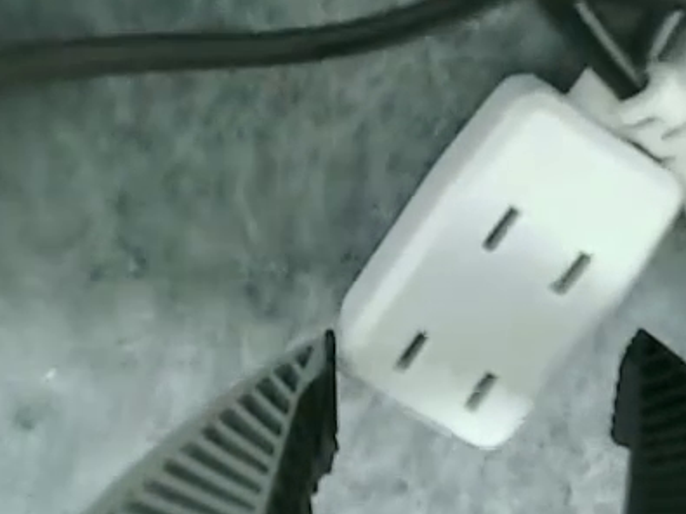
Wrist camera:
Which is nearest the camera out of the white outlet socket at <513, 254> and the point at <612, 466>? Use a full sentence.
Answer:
Between the point at <612, 466> and the white outlet socket at <513, 254>, the nearer to the camera turns out to be the white outlet socket at <513, 254>.
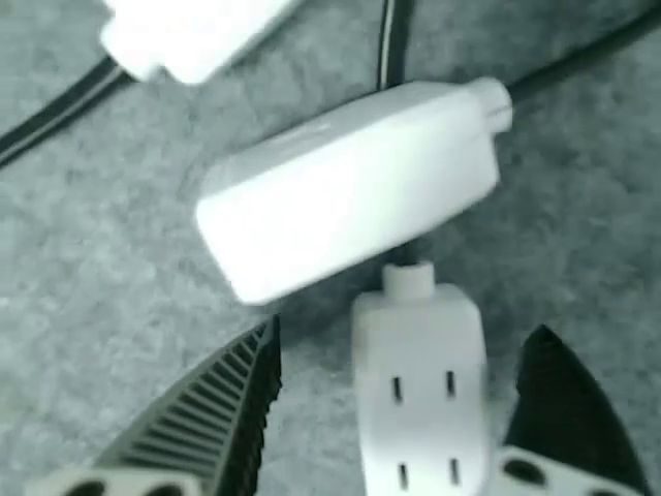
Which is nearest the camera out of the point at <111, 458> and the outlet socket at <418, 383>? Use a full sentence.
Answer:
Between the outlet socket at <418, 383> and the point at <111, 458>, the nearer to the camera turns out to be the point at <111, 458>.
